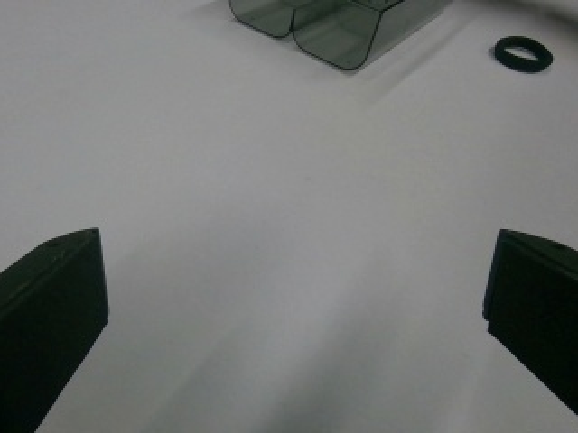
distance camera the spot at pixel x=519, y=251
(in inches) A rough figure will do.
3 inches
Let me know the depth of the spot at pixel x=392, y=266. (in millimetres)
177 millimetres
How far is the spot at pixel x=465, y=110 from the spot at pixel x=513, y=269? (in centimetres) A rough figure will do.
22 centimetres
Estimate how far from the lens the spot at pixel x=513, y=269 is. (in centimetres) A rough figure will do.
8 centimetres
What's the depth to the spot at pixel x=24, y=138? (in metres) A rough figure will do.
0.19 metres
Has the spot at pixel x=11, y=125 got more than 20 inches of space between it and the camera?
No
